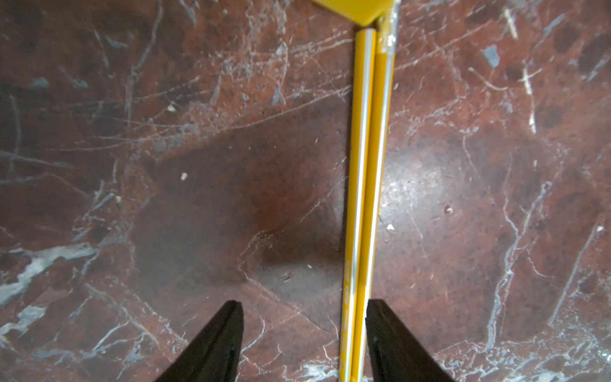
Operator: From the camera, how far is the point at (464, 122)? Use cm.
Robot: about 9.3 cm
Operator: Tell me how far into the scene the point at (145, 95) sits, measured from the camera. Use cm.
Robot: about 8.2 cm
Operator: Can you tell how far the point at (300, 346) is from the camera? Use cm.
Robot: about 12.6 cm
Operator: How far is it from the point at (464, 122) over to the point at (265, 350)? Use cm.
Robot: about 15.1 cm
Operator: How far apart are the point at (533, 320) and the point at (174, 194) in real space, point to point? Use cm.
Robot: about 21.7 cm
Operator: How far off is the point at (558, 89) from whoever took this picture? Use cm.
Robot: about 9.2 cm
